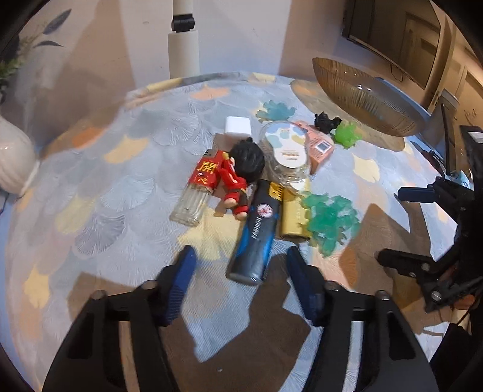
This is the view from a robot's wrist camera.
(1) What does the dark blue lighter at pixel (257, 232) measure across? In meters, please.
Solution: 0.022 meters
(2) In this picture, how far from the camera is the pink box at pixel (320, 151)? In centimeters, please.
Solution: 16.6 centimeters
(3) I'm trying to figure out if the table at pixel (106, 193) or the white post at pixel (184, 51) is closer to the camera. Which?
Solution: the table
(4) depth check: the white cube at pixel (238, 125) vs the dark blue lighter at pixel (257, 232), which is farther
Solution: the white cube
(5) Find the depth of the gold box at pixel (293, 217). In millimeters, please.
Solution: 130 millimeters
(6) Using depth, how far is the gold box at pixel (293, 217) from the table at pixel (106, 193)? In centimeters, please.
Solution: 16.4 centimeters
